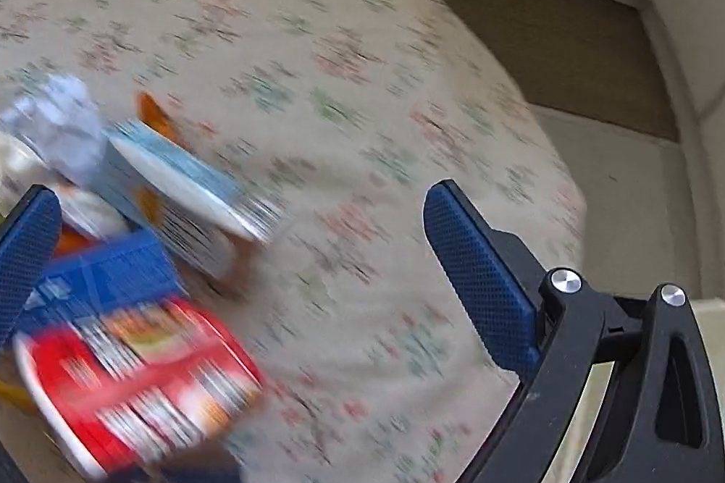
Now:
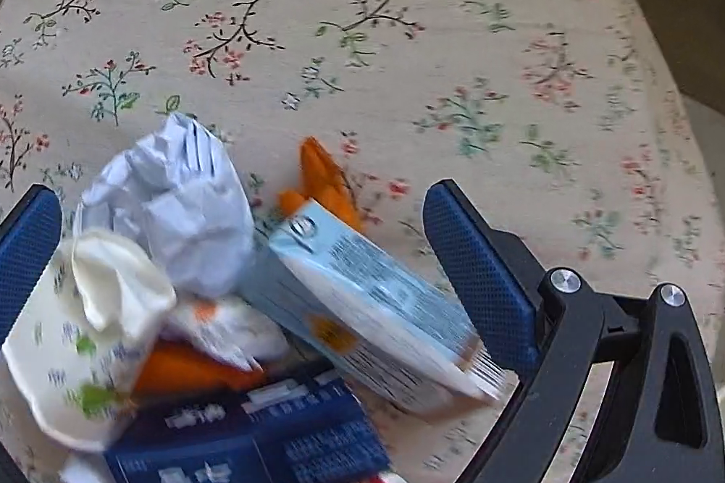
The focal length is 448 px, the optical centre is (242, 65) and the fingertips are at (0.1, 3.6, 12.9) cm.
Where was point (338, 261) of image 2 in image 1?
[151, 148]
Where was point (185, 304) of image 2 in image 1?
[55, 182]
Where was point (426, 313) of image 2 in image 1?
[205, 178]
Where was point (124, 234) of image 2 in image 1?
[19, 137]
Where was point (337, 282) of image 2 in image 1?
[144, 154]
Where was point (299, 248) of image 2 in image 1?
[122, 136]
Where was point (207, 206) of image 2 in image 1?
[70, 110]
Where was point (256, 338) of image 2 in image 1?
[104, 218]
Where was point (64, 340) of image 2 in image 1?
out of view
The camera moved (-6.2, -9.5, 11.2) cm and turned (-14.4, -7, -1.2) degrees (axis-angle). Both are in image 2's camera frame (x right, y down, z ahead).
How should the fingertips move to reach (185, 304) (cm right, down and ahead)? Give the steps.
In image 1: (55, 182)
Lens distortion: significant, but it mostly cancels in the depth
Corrected for the turn = (55, 182) rotated by (14.4, 7, 1.2) degrees = (120, 61)
Shift in y = 61 − 304 = -243 px
Pixels from centre = 61 − 65 = -4 px
Depth = (focal length × move down − pixels from centre × move ahead) / shift = (448 × (-9.5) − (-4) × 11.2) / (-243) = (-4256 − (-44.8)) / (-243) = -4211.2 / (-243) = 17.3 cm
Right of the camera ≈ -2.5 cm
Down from the camera ≈ 10.3 cm
Offset = (right, down, depth) − fingertips = (-2.5, 10.3, 17.3) − (0.1, 3.6, 12.9) = (-2.6, 6.7, 4.4) cm
Would closing now pinch that exact spot? no
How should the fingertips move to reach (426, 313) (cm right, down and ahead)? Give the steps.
In image 1: (205, 178)
Lens distortion: too large to triangulate
Estimated depth ≈ 14.3 cm
Right of the camera ≈ 7.1 cm
Down from the camera ≈ 9.6 cm
Offset = (right, down, depth) − fingertips = (7.1, 9.6, 14.3) − (0.1, 3.6, 12.9) = (7.0, 6.0, 1.4) cm
Would closing now pinch that exact spot? no
